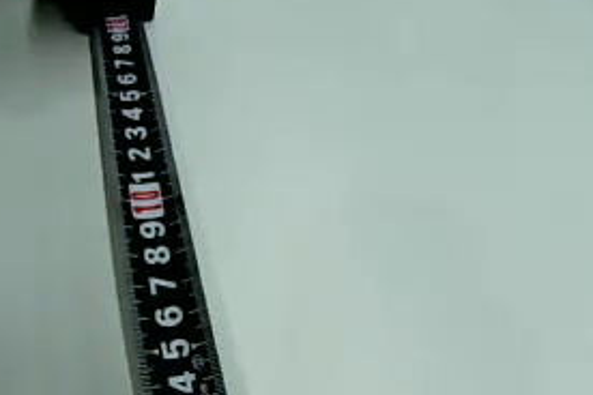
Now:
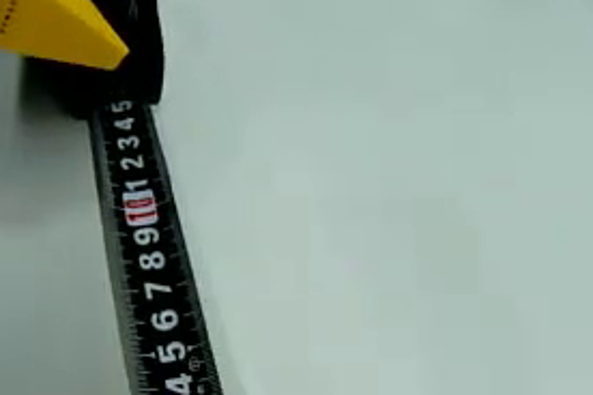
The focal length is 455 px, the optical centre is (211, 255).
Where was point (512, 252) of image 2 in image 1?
[473, 158]
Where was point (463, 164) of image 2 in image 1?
[426, 83]
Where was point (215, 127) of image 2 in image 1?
[201, 45]
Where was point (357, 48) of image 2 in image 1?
out of view
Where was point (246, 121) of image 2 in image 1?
[228, 41]
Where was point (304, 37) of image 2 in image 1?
out of view
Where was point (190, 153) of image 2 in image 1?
[177, 64]
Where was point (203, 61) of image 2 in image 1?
out of view
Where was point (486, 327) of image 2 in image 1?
[448, 217]
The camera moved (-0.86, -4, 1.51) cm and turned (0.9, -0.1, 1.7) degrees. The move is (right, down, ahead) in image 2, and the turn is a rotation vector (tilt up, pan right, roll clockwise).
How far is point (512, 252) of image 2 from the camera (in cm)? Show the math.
Same point in image 1: (473, 158)
Lens distortion: too large to triangulate
Depth ≈ 14.9 cm
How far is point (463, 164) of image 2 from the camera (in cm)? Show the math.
Same point in image 1: (426, 83)
Lens distortion: too large to triangulate
Depth ≈ 16.4 cm
